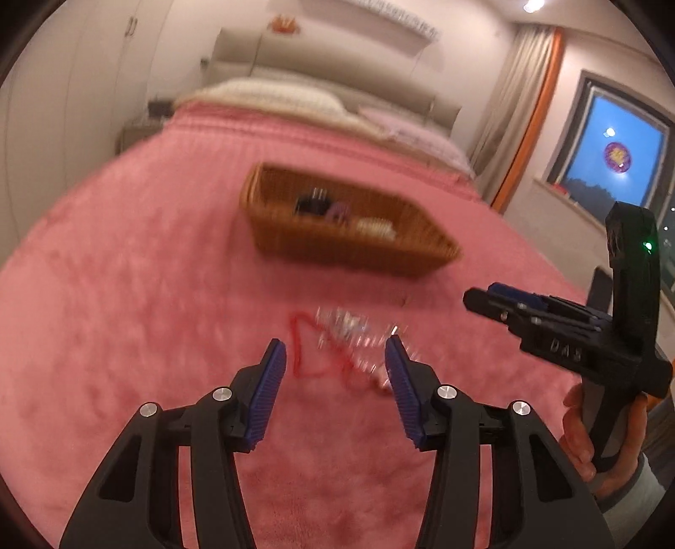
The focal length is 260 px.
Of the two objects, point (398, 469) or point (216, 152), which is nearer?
point (398, 469)

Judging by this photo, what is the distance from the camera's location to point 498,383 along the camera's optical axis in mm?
238

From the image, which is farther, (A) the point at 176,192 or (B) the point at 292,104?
(B) the point at 292,104

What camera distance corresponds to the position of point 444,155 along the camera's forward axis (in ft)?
4.347

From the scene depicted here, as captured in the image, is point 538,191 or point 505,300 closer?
point 505,300

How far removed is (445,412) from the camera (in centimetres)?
6.7

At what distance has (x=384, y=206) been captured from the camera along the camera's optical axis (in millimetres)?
434

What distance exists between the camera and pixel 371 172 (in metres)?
0.812

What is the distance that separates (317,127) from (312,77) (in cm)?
67.2

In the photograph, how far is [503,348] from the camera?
29.1 centimetres

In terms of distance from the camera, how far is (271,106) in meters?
0.940

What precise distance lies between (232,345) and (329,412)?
8.9 centimetres

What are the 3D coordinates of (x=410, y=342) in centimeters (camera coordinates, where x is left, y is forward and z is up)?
(-7.4, 25.1, -6.3)

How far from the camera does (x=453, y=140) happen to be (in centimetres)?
196.8

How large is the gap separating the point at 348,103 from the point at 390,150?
0.600 meters

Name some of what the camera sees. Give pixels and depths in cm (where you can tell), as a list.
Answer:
- window (616,156)
- red string (297,346)
- pink blanket (127,296): 17.5 cm
- padded headboard (295,55)
- brown woven basket (350,249): 28.6 cm

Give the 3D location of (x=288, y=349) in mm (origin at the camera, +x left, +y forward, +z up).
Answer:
(39, 202, -55)

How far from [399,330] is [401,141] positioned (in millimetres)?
1244
